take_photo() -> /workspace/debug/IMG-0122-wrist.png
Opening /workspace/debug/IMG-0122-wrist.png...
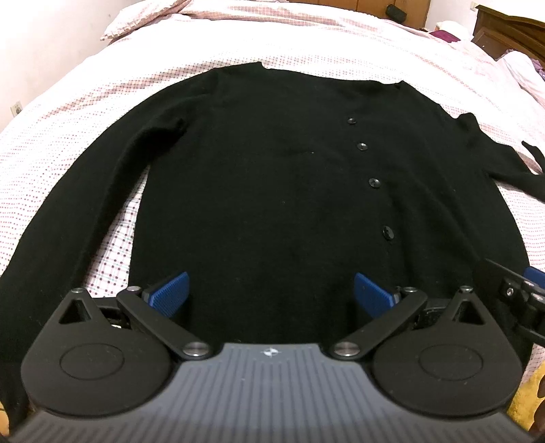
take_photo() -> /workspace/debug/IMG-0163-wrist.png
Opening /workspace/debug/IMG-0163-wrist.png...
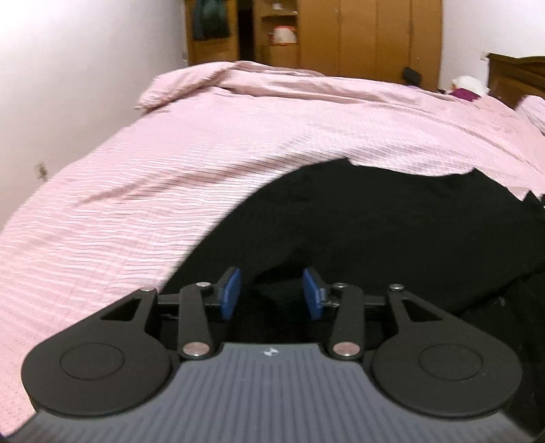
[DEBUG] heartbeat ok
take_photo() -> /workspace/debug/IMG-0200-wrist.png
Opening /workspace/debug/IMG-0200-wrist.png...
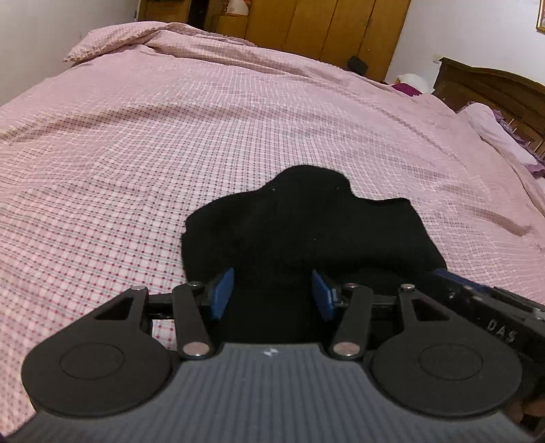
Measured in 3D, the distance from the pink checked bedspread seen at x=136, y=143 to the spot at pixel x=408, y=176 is 44.4 centimeters.
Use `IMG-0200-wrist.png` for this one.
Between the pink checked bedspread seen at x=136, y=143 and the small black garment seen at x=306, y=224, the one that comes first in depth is the small black garment.
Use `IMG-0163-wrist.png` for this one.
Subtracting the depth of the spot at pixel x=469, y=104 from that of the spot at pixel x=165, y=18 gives 117.8 centimeters.
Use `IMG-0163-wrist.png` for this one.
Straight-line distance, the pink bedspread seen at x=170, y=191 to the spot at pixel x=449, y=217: 38.9 centimeters.
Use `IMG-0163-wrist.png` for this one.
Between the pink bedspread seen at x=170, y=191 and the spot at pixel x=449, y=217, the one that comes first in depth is the spot at pixel x=449, y=217.
